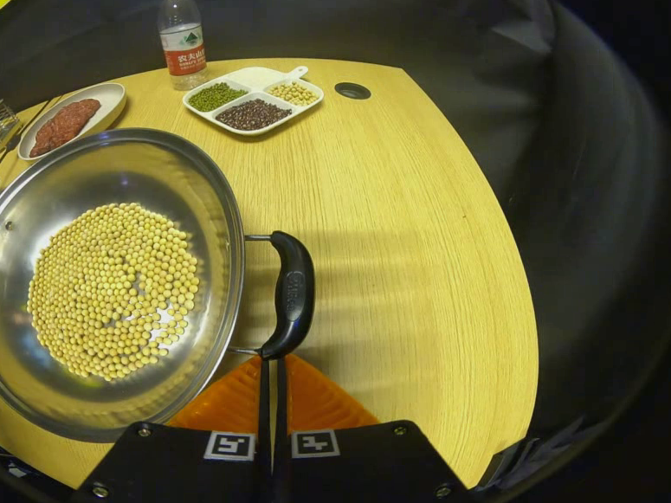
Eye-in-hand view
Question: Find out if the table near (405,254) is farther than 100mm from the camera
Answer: yes

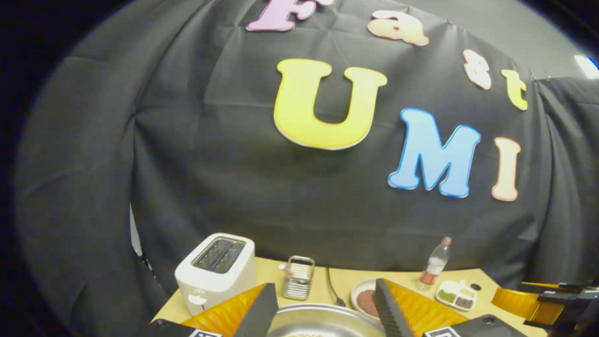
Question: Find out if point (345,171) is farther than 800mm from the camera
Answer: no

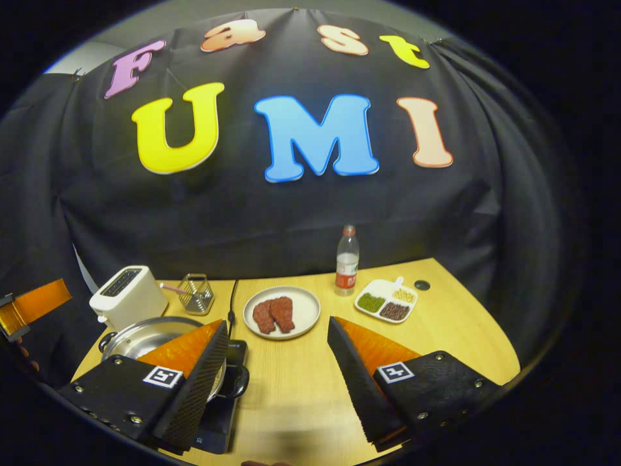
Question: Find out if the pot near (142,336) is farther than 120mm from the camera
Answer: yes

